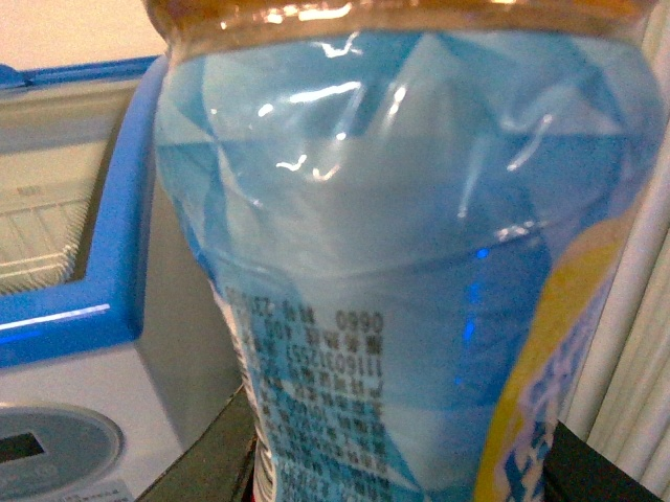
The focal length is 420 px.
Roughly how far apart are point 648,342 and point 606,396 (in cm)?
10.0

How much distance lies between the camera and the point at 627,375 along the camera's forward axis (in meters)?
0.423

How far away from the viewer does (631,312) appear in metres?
0.405

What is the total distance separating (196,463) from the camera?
0.063 metres

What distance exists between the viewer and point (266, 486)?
0.233 ft

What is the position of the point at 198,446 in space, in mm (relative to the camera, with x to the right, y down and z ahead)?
(-21, 30, 64)

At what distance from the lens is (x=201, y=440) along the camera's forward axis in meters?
0.066

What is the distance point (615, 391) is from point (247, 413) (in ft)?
1.647

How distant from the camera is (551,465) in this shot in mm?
65

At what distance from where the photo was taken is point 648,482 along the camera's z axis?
1.373ft

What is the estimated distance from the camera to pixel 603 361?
1.478 ft

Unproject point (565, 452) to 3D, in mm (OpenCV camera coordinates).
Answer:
(37, 32, 67)

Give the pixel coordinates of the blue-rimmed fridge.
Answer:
(120, 240)

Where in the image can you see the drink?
[388,261]
